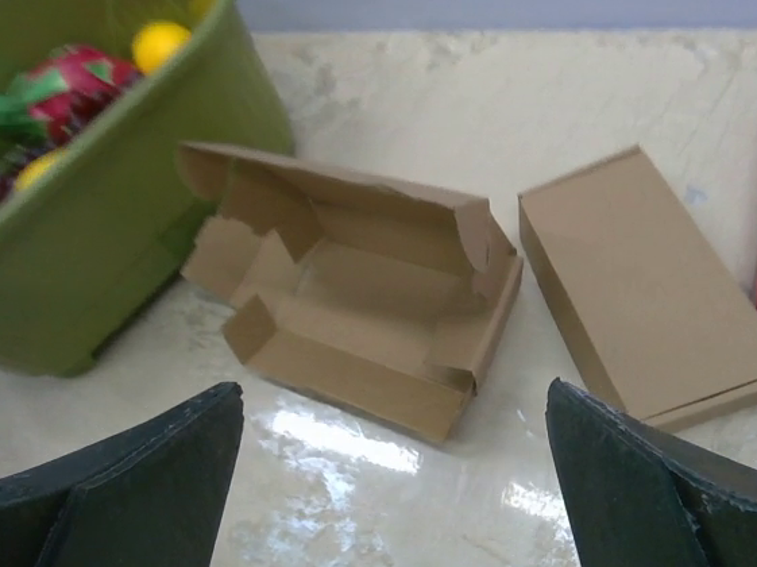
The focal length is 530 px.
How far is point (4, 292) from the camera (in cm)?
36.9
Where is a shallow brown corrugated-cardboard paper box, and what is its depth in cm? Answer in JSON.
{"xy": [665, 338], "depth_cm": 30.8}
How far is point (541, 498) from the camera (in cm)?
33.8
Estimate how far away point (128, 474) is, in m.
0.09
